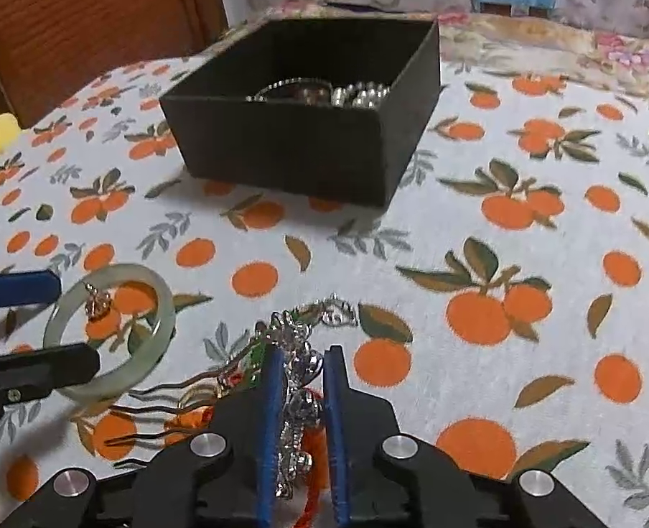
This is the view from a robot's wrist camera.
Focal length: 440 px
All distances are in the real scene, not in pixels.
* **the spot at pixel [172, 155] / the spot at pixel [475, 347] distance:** 23 centimeters
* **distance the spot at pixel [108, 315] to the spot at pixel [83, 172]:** 16 centimeters
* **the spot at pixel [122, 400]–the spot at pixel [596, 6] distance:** 217 centimeters
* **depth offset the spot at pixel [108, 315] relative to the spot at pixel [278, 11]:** -112 centimeters
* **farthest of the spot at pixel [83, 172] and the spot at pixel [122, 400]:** the spot at pixel [83, 172]
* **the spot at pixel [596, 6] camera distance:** 143 centimeters
